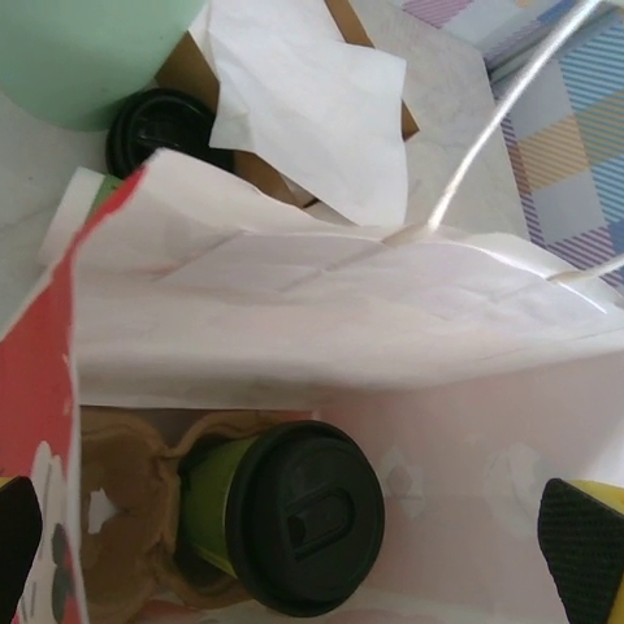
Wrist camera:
Operator: Direction check: does moving the white napkin at (311, 103) to the paper bag at (484, 380) mean going left or right in the image?
[1] left
[2] right
Robot: [2] right
Operator: Getting the paper bag at (484, 380) to the black lid at (306, 507) means moving it which way on screen, right or left?
[1] right
[2] left
Robot: [2] left
Operator: To get to the paper bag at (484, 380), what vertical direction in the photo does the black lid at (306, 507) need to move in?
[1] down
[2] up
Robot: [2] up
Operator: Is the white napkin at (311, 103) a place that the black lid at (306, 507) reaches by moving closer to the camera or farther from the camera?
[1] closer
[2] farther
Robot: [2] farther
Operator: Would a 300mm advance of the gripper leave its fingertips short of the spot where they're even with the paper bag at (484, 380)?
[1] Yes
[2] No
Robot: [2] No
